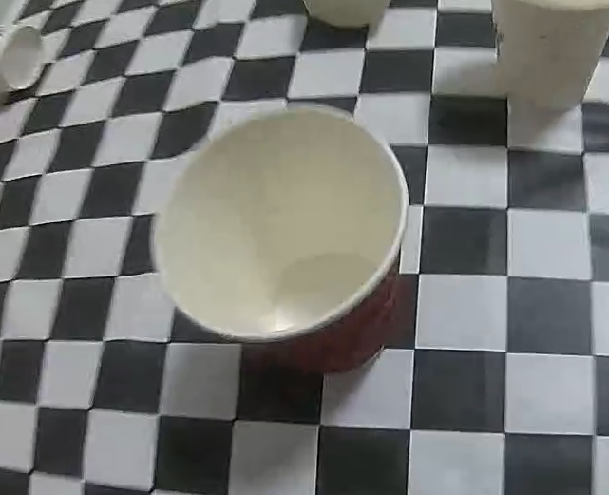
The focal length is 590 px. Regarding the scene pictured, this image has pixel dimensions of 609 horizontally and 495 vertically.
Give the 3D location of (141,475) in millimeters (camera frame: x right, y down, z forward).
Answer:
(-90, 113, 283)

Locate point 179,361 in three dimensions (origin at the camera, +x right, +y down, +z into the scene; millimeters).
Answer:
(-68, 57, 304)

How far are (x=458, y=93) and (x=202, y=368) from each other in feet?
0.691

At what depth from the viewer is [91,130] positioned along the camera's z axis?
1.303ft

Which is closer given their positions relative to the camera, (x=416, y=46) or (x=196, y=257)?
(x=196, y=257)

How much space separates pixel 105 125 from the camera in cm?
39.5

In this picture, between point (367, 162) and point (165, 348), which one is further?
point (165, 348)

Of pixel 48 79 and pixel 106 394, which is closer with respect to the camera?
pixel 106 394

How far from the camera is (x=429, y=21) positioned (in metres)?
0.364

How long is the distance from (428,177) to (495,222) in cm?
4.5

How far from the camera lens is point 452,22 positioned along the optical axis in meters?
0.360

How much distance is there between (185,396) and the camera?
0.294 m

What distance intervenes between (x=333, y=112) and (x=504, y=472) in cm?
17.3

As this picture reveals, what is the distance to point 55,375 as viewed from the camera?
1.057 ft

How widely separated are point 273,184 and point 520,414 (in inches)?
5.95

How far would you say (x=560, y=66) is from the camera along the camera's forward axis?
27.5 centimetres

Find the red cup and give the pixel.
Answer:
(294,261)

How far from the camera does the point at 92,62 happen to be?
0.433 metres
